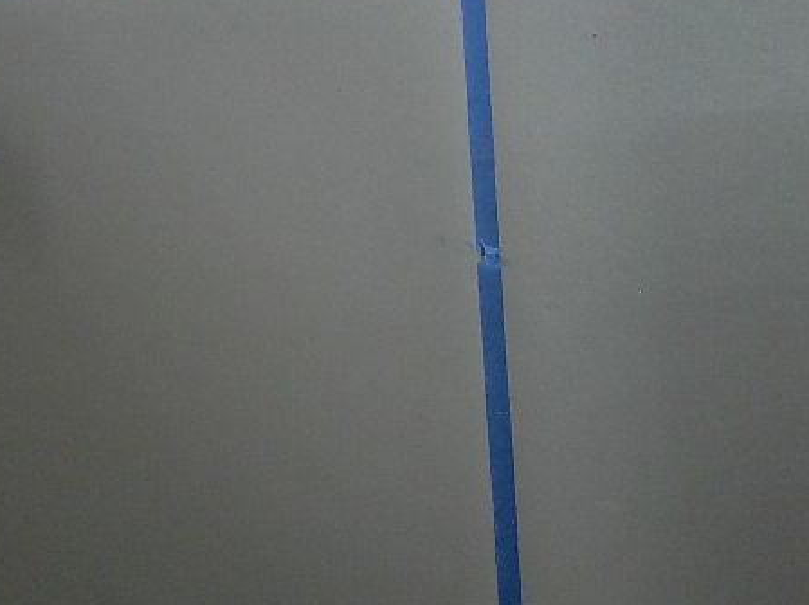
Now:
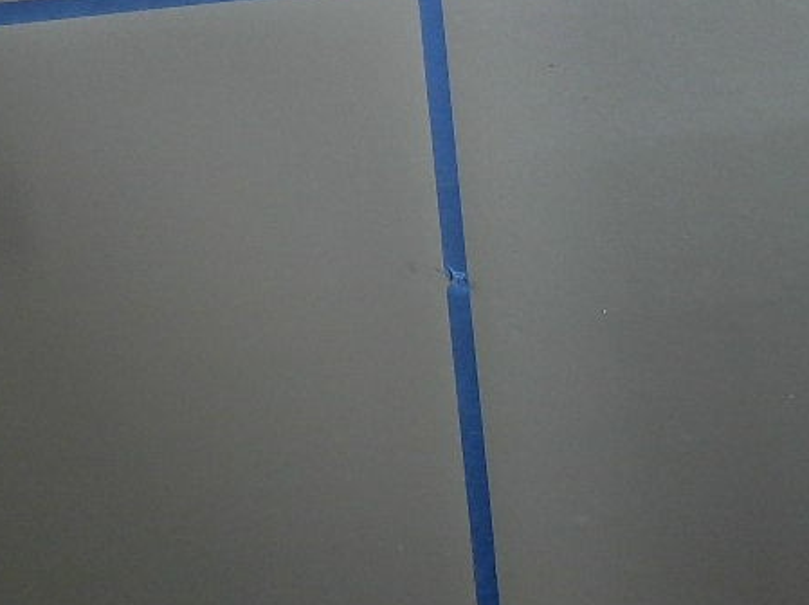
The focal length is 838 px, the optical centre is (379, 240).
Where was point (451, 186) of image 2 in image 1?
[486, 158]
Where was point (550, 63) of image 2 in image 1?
[593, 34]
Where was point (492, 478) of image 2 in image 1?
[518, 459]
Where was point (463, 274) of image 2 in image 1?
[496, 250]
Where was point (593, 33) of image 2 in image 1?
[639, 3]
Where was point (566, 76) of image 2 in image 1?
[610, 47]
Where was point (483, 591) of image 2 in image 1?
[505, 574]
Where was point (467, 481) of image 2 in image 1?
[492, 462]
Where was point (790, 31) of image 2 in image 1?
out of view
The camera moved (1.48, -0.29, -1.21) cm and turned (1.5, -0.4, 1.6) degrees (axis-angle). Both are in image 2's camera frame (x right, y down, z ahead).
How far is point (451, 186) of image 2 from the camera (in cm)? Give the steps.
Match in image 1: (486, 158)
Lens distortion: small
With the camera's turn undone = (486, 158) rotated by (-1.5, 0.4, -1.6) degrees = (490, 177)
Shift in x = 490 - 451 = 39 px
Pixels from centre = 490 - 379 = 111 px
Depth = (focal length × move right - pixels from centre × move ahead) / shift = (838 × 1.48 - 111 × (-1.21)) / 39 = (1240.24 - (-134.31)) / 39 = 1374.55 / 39 = 35.2 cm
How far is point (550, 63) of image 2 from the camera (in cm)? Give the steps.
Match in image 1: (593, 34)
Lens distortion: small
With the camera's turn undone = (593, 34) rotated by (-1.5, 0.4, -1.6) degrees = (592, 51)
Shift in x = 592 - 550 = 42 px
Pixels from centre = 592 - 379 = 213 px
Depth = (focal length × move right - pixels from centre × move ahead) / shift = (838 × 1.48 - 213 × (-1.21)) / 42 = (1240.24 - (-257.73)) / 42 = 1497.97 / 42 = 35.7 cm
